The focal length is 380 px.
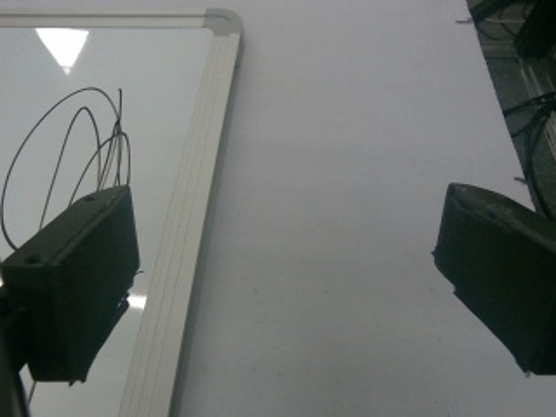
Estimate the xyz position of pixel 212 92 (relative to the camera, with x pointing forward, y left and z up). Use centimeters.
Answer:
(20.1, 3.5, 6.2)

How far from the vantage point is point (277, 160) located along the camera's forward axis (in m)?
0.19

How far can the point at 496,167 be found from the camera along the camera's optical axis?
0.19 metres

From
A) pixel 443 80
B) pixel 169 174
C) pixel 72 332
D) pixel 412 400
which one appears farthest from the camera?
pixel 443 80

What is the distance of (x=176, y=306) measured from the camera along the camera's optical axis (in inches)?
5.59

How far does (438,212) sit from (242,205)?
0.09 meters

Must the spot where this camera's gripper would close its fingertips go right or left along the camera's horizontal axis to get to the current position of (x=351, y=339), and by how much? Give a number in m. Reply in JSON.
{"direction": "right", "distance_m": 0.025}

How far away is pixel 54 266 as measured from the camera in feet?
0.20

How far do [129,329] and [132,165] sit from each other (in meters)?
0.08

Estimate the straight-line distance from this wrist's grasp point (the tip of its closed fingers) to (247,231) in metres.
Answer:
0.06

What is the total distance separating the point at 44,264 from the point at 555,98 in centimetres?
124.6

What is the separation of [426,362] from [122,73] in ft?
0.69

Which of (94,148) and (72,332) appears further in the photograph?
(94,148)

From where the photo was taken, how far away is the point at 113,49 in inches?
8.81

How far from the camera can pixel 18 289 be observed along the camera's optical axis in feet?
0.20

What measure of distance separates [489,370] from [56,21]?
0.991 ft

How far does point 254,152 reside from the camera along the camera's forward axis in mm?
193

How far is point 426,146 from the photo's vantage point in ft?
0.64

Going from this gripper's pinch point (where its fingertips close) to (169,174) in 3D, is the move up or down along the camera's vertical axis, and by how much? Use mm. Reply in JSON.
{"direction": "up", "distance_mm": 22}

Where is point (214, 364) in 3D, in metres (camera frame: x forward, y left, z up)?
(0.141, 0.024, -0.058)

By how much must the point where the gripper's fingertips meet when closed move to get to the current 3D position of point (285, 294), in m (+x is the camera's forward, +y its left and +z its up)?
(0.042, 0.000, -0.029)

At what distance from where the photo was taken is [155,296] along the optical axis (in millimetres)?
145

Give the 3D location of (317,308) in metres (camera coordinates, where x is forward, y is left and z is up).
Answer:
(0.152, -0.015, -0.040)

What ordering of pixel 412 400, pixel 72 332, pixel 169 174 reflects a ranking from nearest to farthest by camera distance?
pixel 72 332
pixel 412 400
pixel 169 174

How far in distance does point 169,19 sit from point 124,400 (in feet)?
0.71

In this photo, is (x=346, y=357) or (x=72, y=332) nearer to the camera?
(x=72, y=332)

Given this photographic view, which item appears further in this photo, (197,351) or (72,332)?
(197,351)
